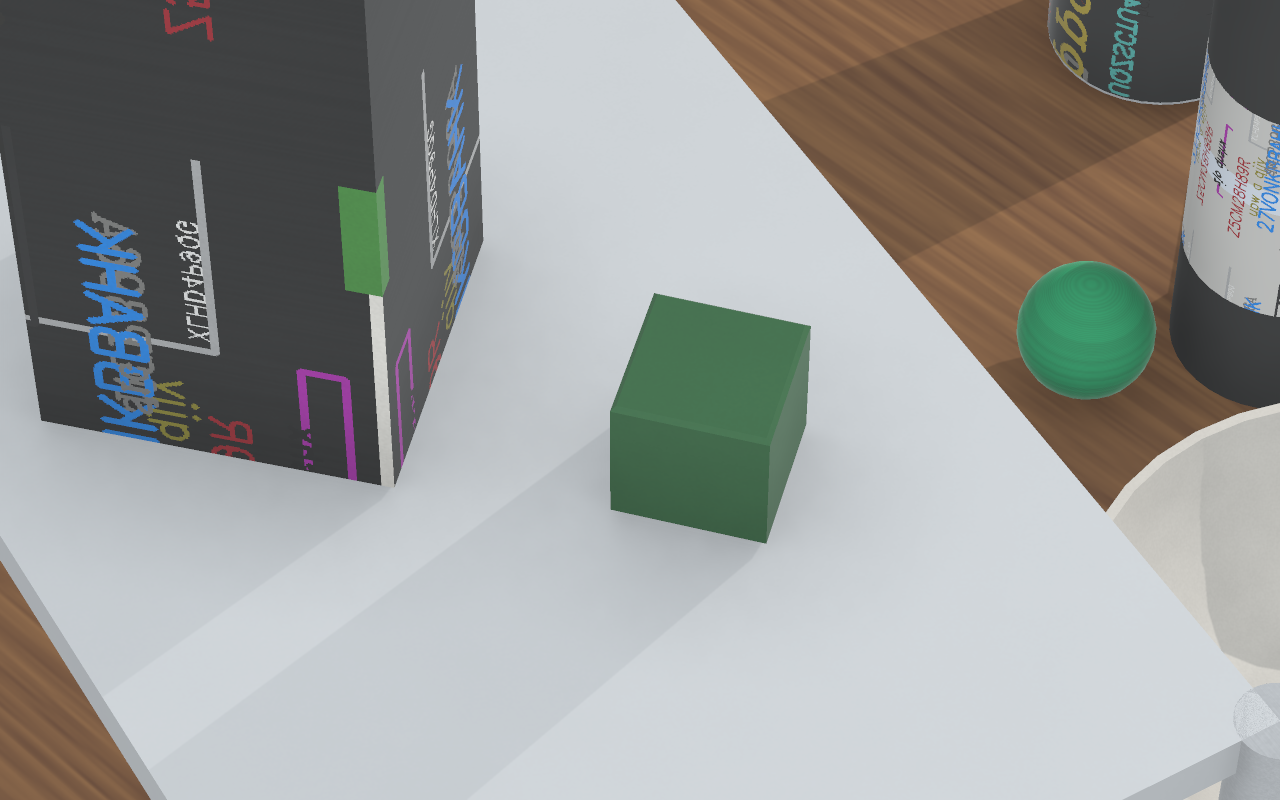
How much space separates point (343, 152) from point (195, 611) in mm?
109

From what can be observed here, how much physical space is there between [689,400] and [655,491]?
24 millimetres

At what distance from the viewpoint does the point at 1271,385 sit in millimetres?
1290

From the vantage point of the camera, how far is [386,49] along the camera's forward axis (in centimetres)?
83.7

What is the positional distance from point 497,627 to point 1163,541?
1.226 feet

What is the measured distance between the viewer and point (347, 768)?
873 mm

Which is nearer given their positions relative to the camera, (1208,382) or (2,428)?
(2,428)

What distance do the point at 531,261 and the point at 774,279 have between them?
0.052m

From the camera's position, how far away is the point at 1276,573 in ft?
4.083

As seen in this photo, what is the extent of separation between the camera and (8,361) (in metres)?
0.941

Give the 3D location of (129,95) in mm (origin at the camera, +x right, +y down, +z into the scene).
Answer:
(-96, -57, 847)

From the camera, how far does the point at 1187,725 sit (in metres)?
0.881

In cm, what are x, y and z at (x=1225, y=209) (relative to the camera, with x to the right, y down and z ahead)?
(16.2, -5.3, 124.8)

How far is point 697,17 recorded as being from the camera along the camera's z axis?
1.401 m

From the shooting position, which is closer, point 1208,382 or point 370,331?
point 370,331

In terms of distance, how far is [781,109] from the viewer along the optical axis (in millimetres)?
1375

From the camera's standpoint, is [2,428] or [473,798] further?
[2,428]

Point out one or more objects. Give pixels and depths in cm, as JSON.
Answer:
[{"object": "block", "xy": [709, 417], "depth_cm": 88.9}]
